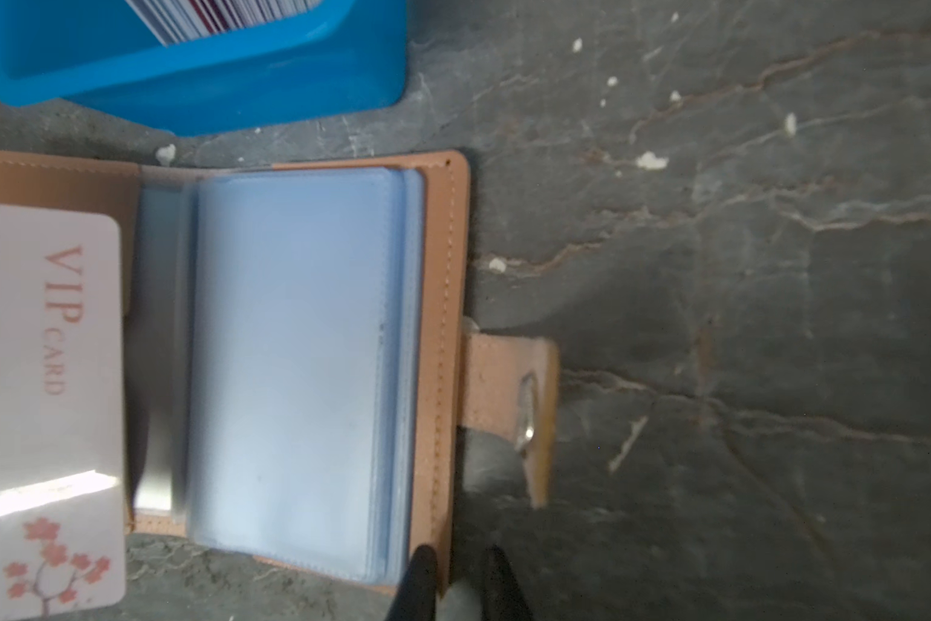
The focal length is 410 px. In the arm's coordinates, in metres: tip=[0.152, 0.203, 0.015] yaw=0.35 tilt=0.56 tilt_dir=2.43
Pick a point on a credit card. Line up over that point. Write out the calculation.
Credit card: at (12, 347)
Going straight down, the gripper lands at: (475, 549)
Error right in the picture ≈ -0.096 m
Error up in the picture ≈ 0.047 m
Picture right, in the arm's axes = (cos(yaw), sin(yaw)) = (cos(0.35), sin(0.35)) = (0.939, 0.343)
Picture up, in the arm's axes = (-sin(yaw), cos(yaw)) = (-0.343, 0.939)
Move = error right × picture right + error up × picture up = -0.096 × (0.939, 0.343) + 0.047 × (-0.343, 0.939) = (-0.106, 0.011) m
Goal = tip + move = (0.152, 0.203) + (-0.106, 0.011) = (0.046, 0.214) m
Distance to move = √((-0.106)² + 0.011²) = 0.107 m
Lined up already (within 0.02 m)? 0.107 ≥ 0.02, so no
